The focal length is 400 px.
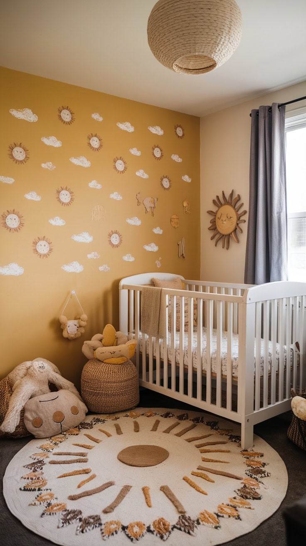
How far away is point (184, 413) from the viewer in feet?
9.07

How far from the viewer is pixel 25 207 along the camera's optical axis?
281 centimetres

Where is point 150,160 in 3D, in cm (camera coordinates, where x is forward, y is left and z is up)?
(348, 2, 99)

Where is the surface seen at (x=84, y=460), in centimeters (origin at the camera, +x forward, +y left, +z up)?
(209, 36, -98)

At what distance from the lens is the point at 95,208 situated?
316 cm

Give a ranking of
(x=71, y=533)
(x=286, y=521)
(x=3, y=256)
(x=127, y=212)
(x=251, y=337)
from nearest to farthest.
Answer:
(x=286, y=521) → (x=71, y=533) → (x=251, y=337) → (x=3, y=256) → (x=127, y=212)

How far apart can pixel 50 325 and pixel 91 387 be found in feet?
1.88

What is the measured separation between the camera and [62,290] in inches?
119

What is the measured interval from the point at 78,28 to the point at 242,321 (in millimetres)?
1858

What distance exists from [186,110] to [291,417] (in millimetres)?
2693

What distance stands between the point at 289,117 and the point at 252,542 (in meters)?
2.69

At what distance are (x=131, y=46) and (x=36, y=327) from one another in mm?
1963

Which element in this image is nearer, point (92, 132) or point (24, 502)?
point (24, 502)

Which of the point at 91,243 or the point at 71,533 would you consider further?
the point at 91,243

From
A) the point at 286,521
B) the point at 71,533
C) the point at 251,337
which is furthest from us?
the point at 251,337

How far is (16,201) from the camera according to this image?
2.77 m

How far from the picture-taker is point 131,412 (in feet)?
9.06

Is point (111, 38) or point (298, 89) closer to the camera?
point (111, 38)

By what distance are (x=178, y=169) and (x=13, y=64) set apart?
160 centimetres

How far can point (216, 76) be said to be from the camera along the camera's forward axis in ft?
9.32

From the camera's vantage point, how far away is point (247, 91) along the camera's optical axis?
3.15 metres

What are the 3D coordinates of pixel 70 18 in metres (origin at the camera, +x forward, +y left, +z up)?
(2.11, 0.44, 1.35)

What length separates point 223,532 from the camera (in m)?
1.55
